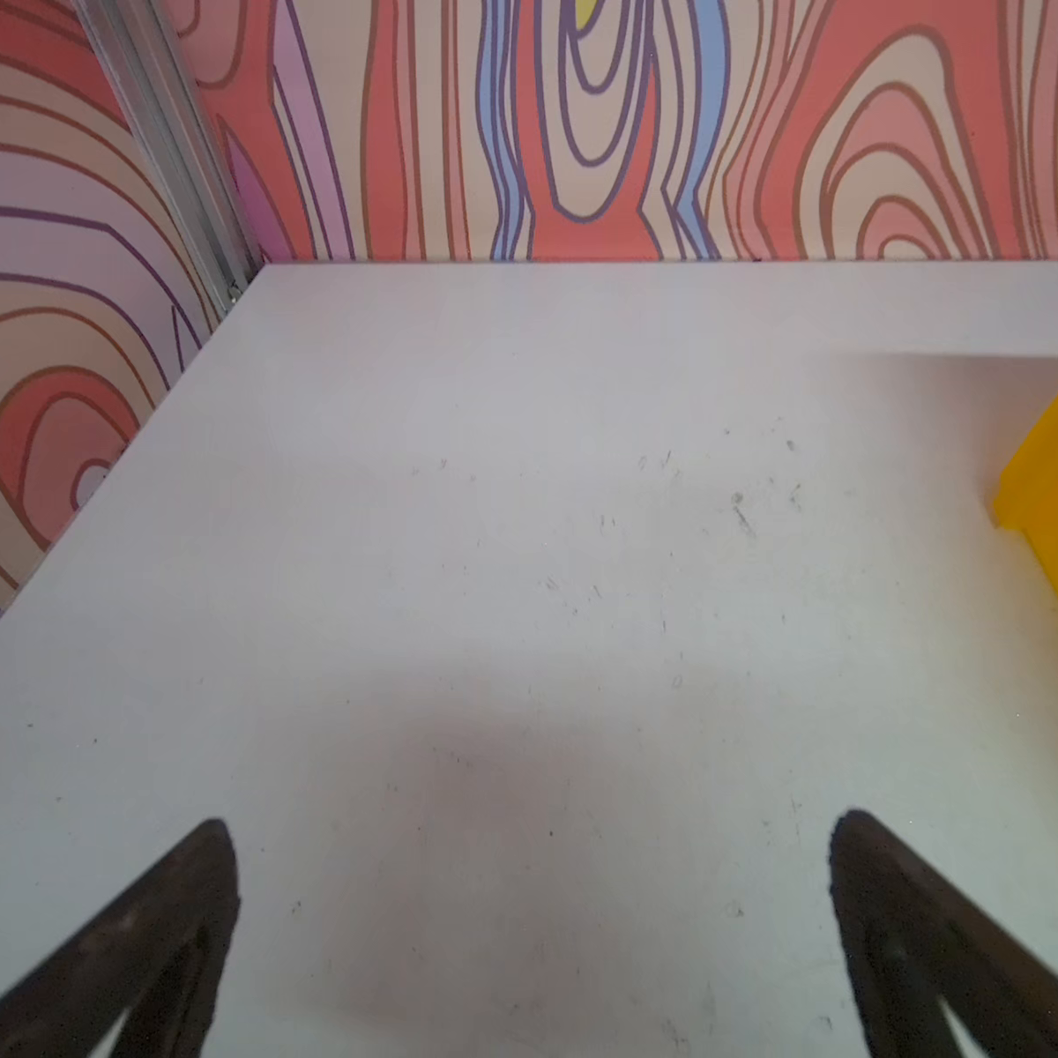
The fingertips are 3.6 inches off the table.
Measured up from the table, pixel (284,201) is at 1.2 inches.
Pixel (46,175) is 3.6 inches above the table.
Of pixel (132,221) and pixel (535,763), pixel (132,221) is higher.
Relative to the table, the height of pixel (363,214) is 0.8 inches.
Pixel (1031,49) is 3.5 inches above the table.
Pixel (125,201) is 2.4 inches above the table.
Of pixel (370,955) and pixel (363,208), pixel (370,955) is lower.
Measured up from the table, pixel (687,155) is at 1.8 inches.
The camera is 7.7 inches above the table.
